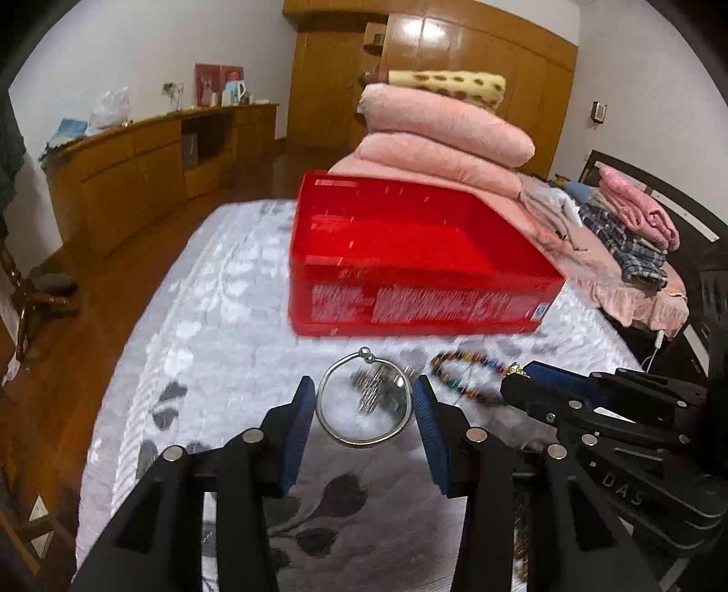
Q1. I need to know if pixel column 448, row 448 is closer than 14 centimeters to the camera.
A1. Yes.

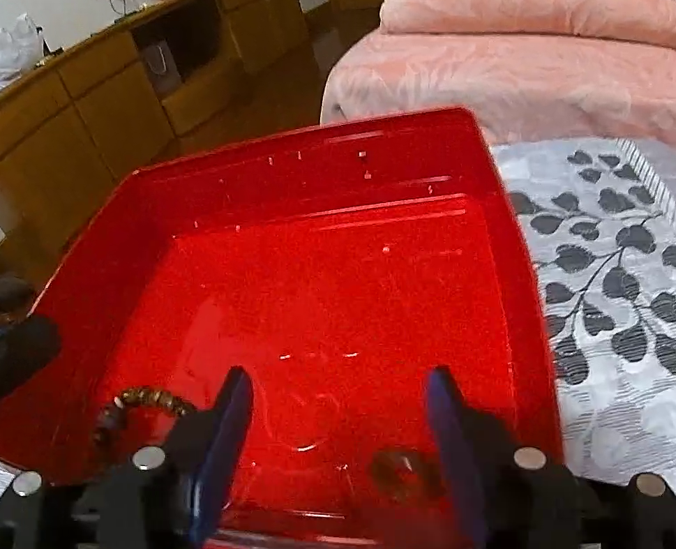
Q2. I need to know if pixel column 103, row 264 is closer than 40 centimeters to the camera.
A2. Yes.

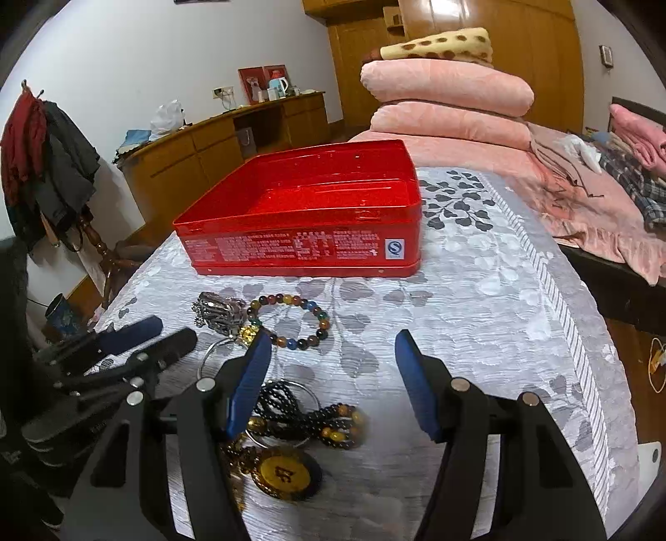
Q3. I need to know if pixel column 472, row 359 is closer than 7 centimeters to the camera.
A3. No.

